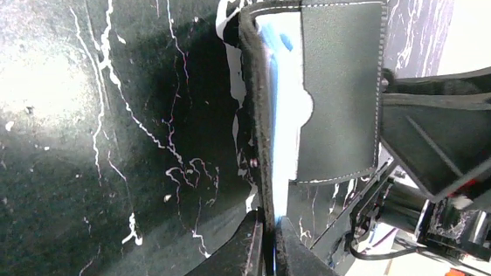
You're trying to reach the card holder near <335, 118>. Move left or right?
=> Right.
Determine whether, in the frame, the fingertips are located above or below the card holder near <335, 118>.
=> Below.
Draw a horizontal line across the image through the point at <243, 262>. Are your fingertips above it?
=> Yes.
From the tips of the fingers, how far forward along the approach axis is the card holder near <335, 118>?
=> 69 millimeters.
